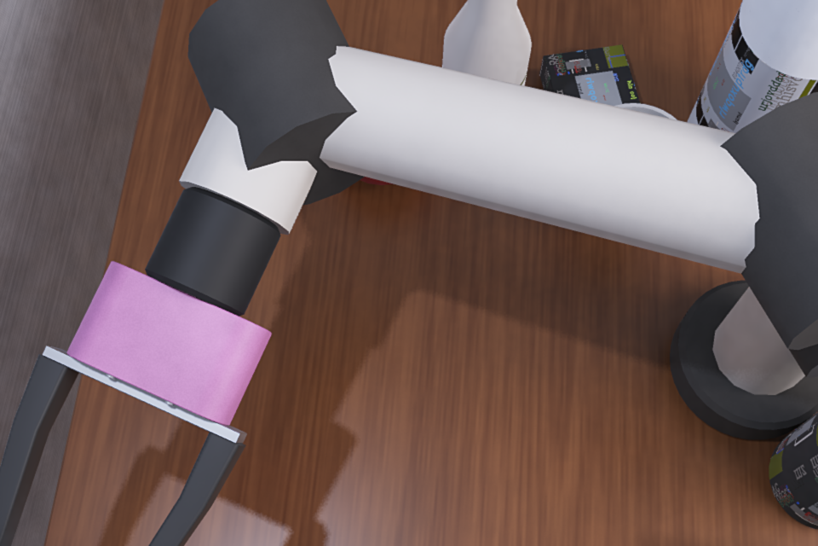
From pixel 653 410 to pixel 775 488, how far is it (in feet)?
0.318

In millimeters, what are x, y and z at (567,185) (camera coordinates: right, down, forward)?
(77, -42, 513)

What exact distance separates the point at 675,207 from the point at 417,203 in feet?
1.160

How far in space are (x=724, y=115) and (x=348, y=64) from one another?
13.50 inches

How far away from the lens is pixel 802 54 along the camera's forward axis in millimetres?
674

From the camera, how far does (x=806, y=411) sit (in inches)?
28.64

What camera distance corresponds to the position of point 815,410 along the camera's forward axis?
0.730 metres

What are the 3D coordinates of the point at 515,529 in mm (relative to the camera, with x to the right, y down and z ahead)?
(74, 177, 729)

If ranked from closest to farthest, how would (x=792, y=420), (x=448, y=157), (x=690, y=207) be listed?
1. (x=690, y=207)
2. (x=448, y=157)
3. (x=792, y=420)

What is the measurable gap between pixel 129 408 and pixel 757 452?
45.0 cm

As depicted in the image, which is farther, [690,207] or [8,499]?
[8,499]

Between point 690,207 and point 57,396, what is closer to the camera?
point 690,207

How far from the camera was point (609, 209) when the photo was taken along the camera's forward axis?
51.0 centimetres

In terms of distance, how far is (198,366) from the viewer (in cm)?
54.2

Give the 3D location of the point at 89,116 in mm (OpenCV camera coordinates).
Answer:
(-369, -181, 1221)

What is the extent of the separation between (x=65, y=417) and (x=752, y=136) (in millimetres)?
946

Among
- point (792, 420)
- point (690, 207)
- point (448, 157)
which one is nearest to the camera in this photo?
point (690, 207)

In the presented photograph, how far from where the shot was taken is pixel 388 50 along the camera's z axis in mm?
888

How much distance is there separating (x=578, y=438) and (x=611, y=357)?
67 millimetres

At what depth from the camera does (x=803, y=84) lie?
0.699 meters

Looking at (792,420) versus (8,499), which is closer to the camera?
(8,499)

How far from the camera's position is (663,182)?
1.633ft

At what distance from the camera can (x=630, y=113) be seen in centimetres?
51.9
